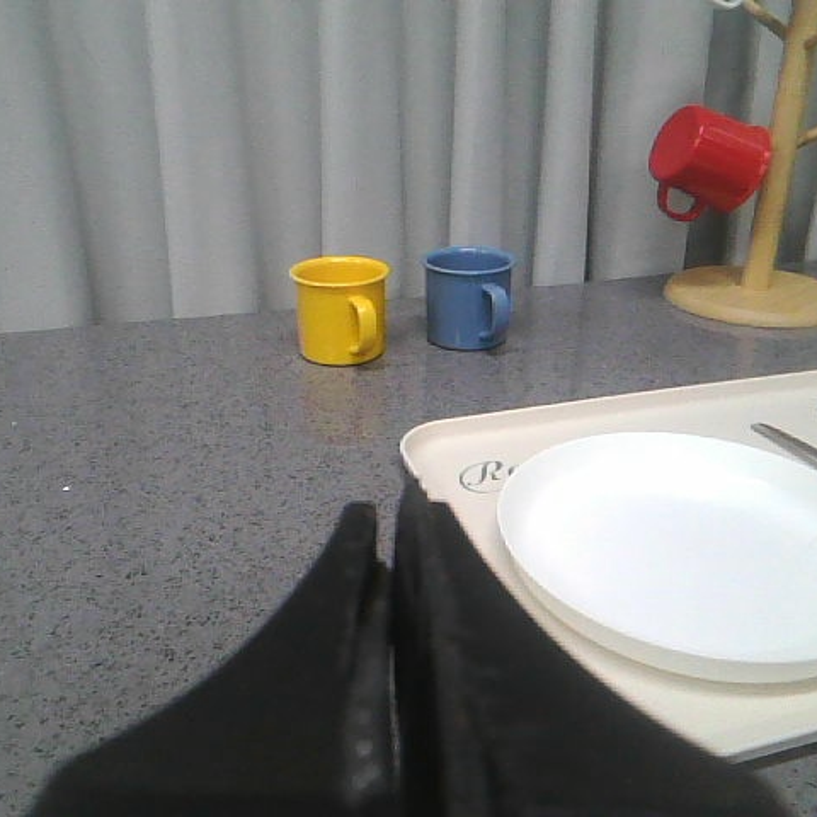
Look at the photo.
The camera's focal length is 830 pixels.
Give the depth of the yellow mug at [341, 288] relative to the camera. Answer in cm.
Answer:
Roughly 61.6 cm from the viewpoint.
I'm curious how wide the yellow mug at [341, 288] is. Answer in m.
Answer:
0.068 m, roughly.
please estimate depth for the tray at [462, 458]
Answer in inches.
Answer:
About 19.8 in.
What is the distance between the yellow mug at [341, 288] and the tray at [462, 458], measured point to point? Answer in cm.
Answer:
Close to 18.0 cm.
